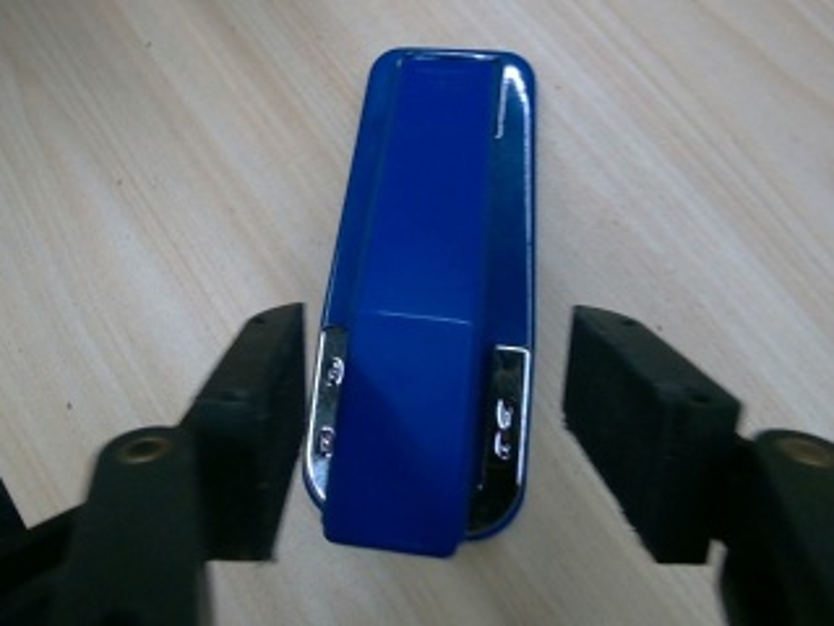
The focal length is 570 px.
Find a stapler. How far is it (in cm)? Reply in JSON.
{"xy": [428, 301], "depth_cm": 10.4}
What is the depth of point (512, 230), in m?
0.148
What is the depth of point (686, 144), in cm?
16.2
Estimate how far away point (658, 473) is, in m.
0.073
